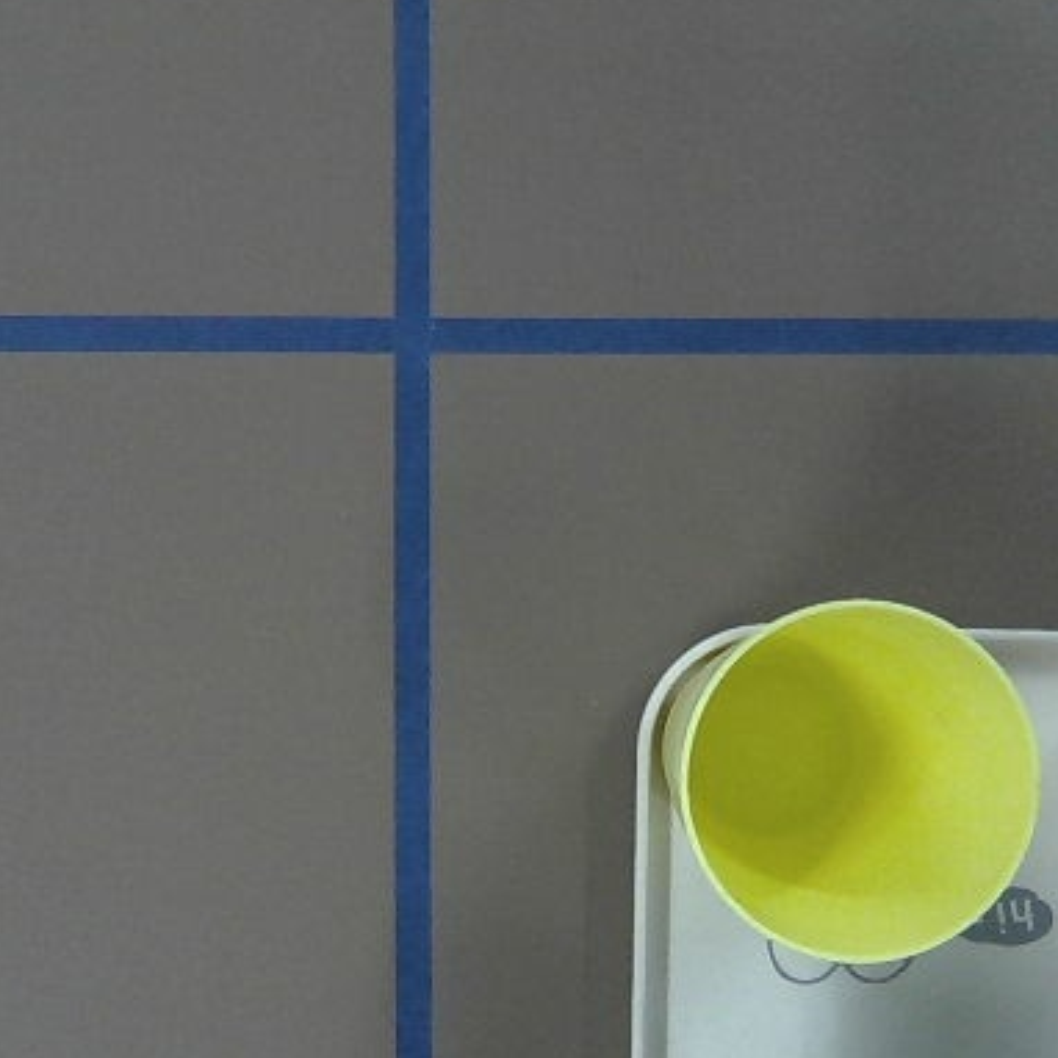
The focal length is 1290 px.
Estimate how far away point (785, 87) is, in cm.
36.0
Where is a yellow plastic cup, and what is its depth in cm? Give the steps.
Position in the image: (848, 754)
Edge pixels: (700, 860), (1020, 700)
Size in the image = sqrt((1020 - 700)^2 + (860 - 700)^2) = 358 px
Real size: about 8.9 cm
Distance = focal length * real size / size in the image = 1290 * 8.9 / 358 = 32.1 cm
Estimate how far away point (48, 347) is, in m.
0.354
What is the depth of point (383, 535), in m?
0.356
